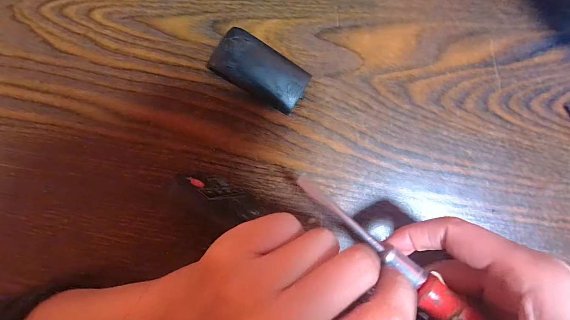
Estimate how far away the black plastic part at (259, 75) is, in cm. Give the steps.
Endpoints: (218, 44), (302, 98)
Physical size ≈ 6.8 cm
Apparent size = √((302 - 218)² + (98 - 44)²) = 100 px
Focal length ≈ 290 px
Distance = focal length · physical size / apparent size = 290 · 6.8 / 100 = 19.7 cm
